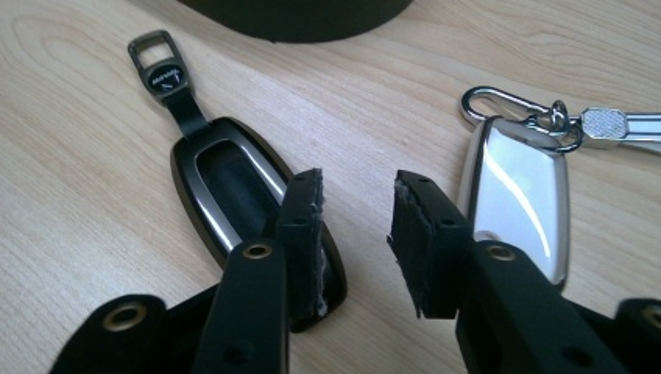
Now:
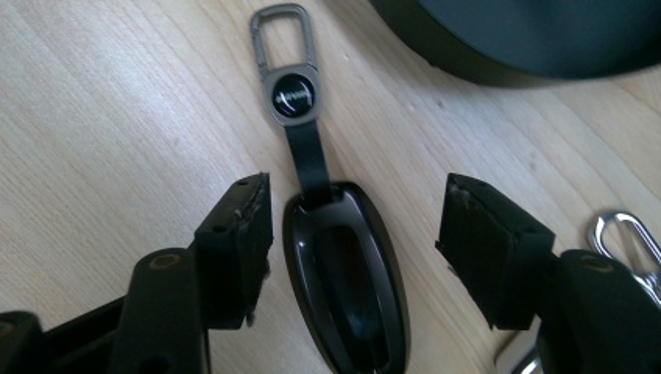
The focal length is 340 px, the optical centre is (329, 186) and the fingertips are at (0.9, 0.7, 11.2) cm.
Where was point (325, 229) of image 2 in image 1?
[207, 149]
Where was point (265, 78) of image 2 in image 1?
[143, 75]
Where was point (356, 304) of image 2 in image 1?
[259, 207]
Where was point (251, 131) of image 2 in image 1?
[141, 120]
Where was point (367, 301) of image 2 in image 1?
[267, 201]
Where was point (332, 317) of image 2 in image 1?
[238, 221]
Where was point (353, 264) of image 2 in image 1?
[242, 169]
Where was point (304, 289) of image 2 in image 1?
[201, 207]
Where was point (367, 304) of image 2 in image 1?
[267, 201]
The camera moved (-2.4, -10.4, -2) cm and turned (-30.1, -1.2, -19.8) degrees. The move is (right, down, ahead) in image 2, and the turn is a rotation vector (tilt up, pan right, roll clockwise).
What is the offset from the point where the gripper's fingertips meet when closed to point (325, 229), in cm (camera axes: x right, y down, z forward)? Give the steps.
Same point in image 1: (207, 149)
Lens distortion: small
With the camera's turn undone = (207, 149) rotated by (30.1, 1.2, 19.8) degrees = (244, -113)
Disparity in y = -113 − 229 = -342 px
Pixels from centre = -113 − 186 = -299 px
Depth = (focal length × move down − pixels from centre × move ahead) / disparity = (340 × (-10.4) − (-299) × (-2)) / (-342) = (-3536 − 598) / (-342) = -4134 / (-342) = 12.1 cm
Right of the camera = (x − centre x) × depth / focal length = (325 − 329) × 12.1 / 340 = -0.1 cm
Down from the camera = (y − centre y) × depth / focal length = (229 − 186) × 12.1 / 340 = 1.5 cm
Offset = (right, down, depth) − fingertips = (-0.1, 1.5, 12.1) − (0.9, 0.7, 11.2) = (-1.0, 0.8, 0.9) cm
Between the fingers? maybe
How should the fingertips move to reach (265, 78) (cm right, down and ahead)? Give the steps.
Same point in image 1: (143, 75)
Lens distortion: small
With the camera's turn undone = (143, 75) rotated by (30.1, 1.2, 19.8) degrees = (174, -289)
Disparity in y = -289 − 78 = -367 px
Pixels from centre = -289 − 186 = -475 px
Depth = (focal length × move down − pixels from centre × move ahead) / disparity = (340 × (-10.4) − (-475) × (-2)) / (-367) = (-3536 − 950) / (-367) = -4486 / (-367) = 12.2 cm
Right of the camera = (x − centre x) × depth / focal length = (265 − 329) × 12.2 / 340 = -2.3 cm
Down from the camera = (y − centre y) × depth / focal length = (78 − 186) × 12.2 / 340 = -3.9 cm
Offset = (right, down, depth) − fingertips = (-2.3, -3.9, 12.2) − (0.9, 0.7, 11.2) = (-3.2, -4.6, 1.0) cm
Between the fingers? no
